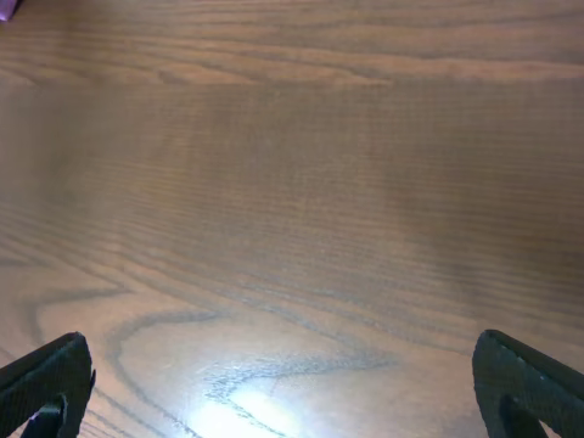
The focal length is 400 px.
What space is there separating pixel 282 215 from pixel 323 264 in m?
0.045

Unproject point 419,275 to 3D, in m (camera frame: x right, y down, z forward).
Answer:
(0.074, 0.033, 0.233)

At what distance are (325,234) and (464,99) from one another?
0.123 m

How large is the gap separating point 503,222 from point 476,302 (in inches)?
1.90

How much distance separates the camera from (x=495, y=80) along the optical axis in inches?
9.88

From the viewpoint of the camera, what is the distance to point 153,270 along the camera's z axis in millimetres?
292

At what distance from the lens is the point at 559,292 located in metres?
0.210

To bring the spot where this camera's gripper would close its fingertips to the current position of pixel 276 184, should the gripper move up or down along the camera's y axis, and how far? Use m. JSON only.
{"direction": "up", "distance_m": 0.059}

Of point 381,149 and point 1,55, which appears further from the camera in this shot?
point 1,55

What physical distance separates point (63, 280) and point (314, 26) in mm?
288

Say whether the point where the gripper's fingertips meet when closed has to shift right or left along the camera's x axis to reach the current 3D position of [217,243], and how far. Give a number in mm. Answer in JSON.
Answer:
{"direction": "left", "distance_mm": 50}

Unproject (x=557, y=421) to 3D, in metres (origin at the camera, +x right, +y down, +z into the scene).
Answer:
(0.046, 0.035, 0.070)

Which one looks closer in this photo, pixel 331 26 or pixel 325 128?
pixel 325 128

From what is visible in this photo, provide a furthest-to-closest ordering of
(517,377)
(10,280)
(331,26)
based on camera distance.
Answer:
(10,280) → (331,26) → (517,377)

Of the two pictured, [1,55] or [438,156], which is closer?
[438,156]

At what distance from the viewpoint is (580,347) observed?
20.0cm

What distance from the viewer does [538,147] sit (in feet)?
0.761

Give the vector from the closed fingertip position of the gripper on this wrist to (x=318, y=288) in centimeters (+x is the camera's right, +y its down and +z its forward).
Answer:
(2.0, 1.0, 15.5)

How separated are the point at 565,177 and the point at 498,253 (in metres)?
0.056

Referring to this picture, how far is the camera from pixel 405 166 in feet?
0.834

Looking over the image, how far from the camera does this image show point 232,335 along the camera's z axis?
0.849ft

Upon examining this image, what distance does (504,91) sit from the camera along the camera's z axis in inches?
9.74

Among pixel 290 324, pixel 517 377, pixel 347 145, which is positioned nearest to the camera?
pixel 517 377

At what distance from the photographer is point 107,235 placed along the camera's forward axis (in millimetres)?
316

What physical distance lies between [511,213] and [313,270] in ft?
0.392

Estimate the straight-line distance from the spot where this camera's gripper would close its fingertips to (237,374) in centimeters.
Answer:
17.1

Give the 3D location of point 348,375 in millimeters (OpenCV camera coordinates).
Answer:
(33, 90, 230)
